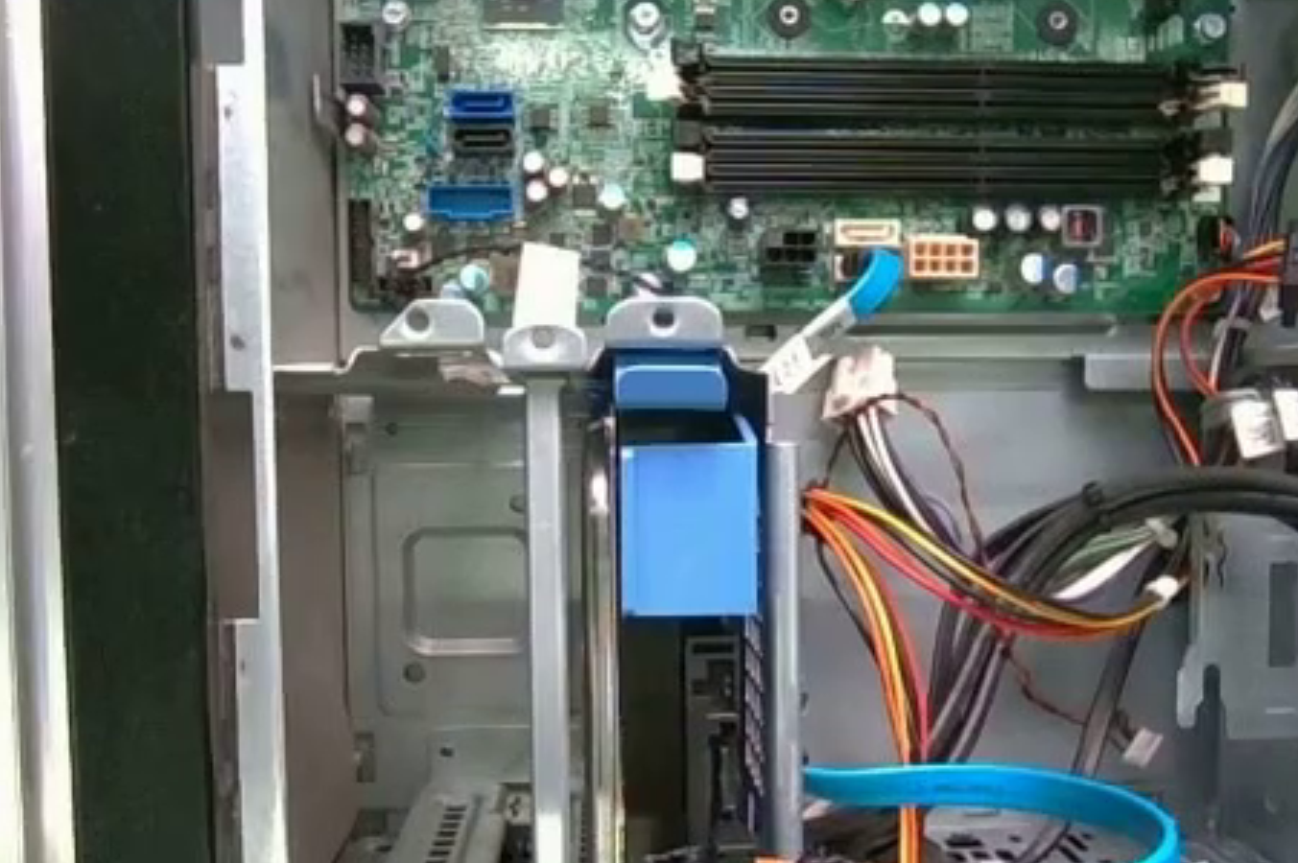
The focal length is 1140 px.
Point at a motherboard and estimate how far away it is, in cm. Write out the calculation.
Location: (720, 33)
Edge pixels: (341, 46), (1227, 46)
Span in pixels = 1227 − 341 = 886 px
Actual span ≈ 24.8 cm
Depth = focal length × actual span ÷ span in pixels = 1140 × 24.8 ÷ 886 = 31.9 cm
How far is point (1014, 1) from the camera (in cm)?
31.8
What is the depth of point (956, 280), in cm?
31.9
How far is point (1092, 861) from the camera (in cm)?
31.7
